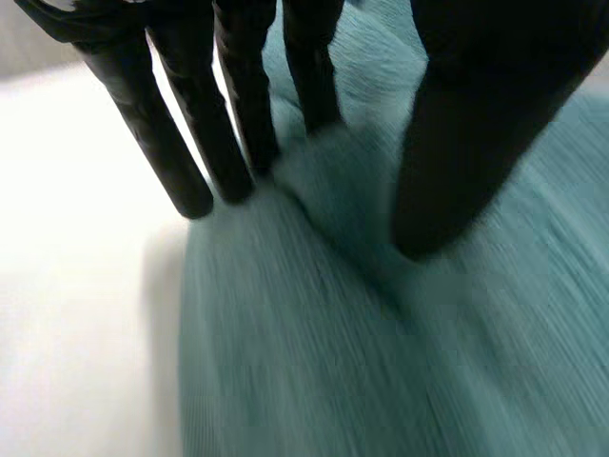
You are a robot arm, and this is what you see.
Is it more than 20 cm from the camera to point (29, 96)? yes
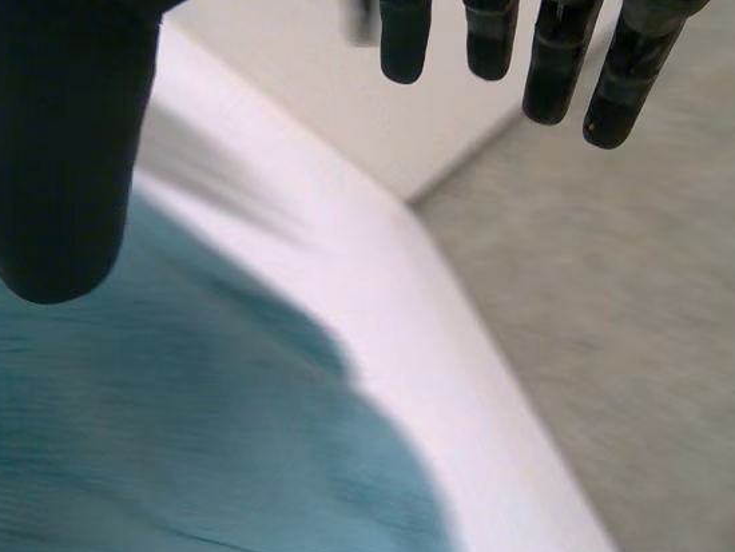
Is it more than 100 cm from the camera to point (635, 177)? no
